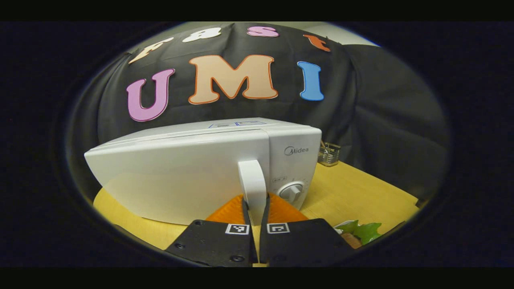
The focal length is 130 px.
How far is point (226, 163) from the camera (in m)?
0.136
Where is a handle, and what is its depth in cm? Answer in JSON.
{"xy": [252, 182], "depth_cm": 11.8}
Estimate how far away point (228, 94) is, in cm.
45.0
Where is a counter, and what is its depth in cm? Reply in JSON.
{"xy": [353, 188], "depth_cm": 29.3}
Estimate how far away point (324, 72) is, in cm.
47.1
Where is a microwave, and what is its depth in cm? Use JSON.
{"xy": [200, 168], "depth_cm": 13.1}
